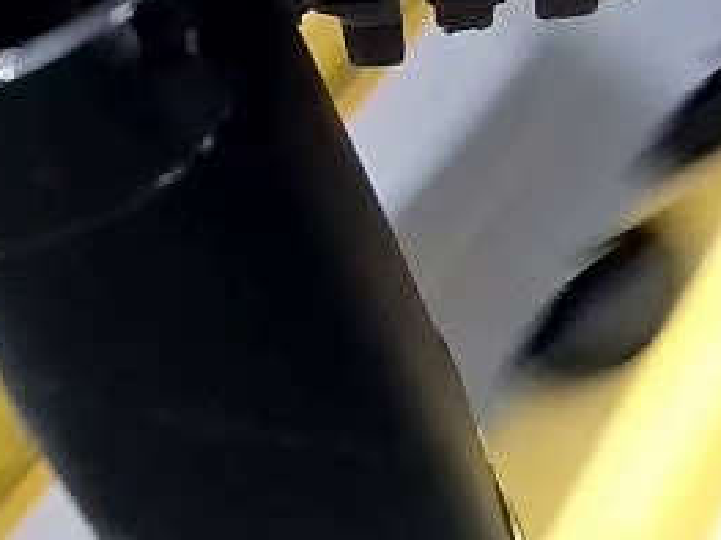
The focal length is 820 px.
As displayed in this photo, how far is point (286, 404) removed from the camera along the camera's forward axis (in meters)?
0.069

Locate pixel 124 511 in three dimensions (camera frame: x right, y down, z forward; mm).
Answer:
(-20, 20, 73)

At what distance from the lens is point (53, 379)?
66 mm

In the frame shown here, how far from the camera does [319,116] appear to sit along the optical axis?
0.066 metres

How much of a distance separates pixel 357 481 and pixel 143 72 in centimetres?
3.9

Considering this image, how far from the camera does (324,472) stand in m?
0.072

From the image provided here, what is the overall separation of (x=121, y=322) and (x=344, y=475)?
0.91 inches

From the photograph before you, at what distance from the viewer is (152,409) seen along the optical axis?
0.068m

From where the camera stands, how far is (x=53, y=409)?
0.222 ft

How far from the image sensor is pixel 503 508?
8.8cm

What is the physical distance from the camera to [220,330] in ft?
0.215

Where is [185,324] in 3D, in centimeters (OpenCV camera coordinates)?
(-1.3, 0.4, 6.5)

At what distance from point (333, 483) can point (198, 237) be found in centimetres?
2.6

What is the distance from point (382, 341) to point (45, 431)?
0.028 meters

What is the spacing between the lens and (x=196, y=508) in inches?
2.86

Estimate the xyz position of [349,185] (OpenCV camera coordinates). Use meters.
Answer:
(-0.001, -0.007, 0.069)
